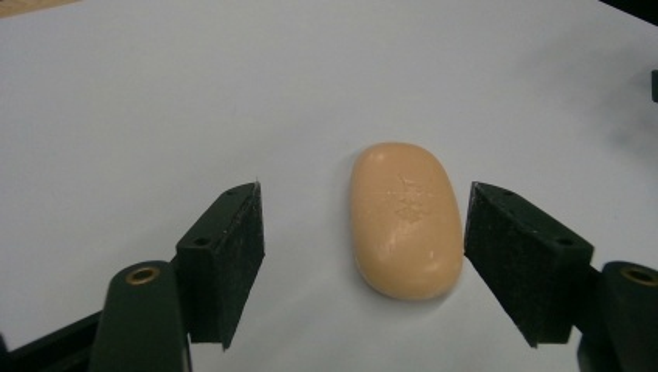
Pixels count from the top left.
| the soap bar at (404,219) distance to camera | 16.6 cm |
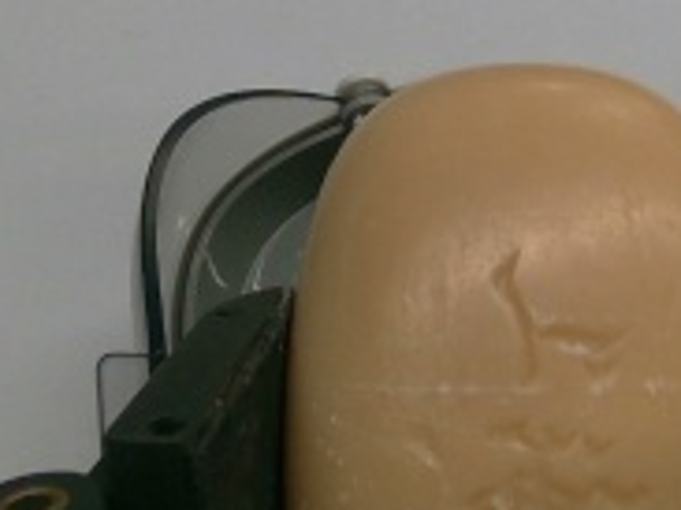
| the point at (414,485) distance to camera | 7.4 cm |
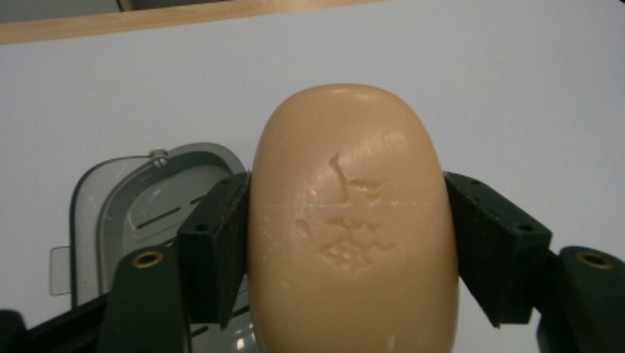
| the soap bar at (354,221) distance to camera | 7.5 cm |
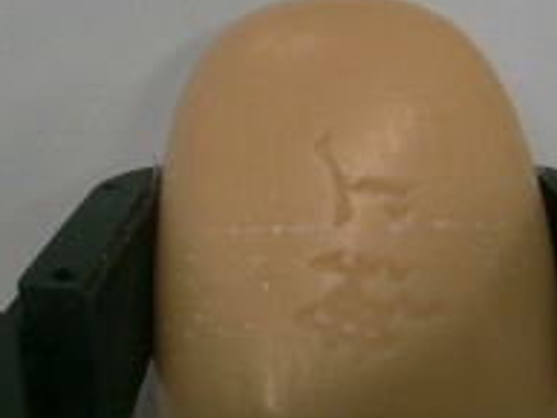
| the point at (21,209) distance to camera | 11.2 cm |
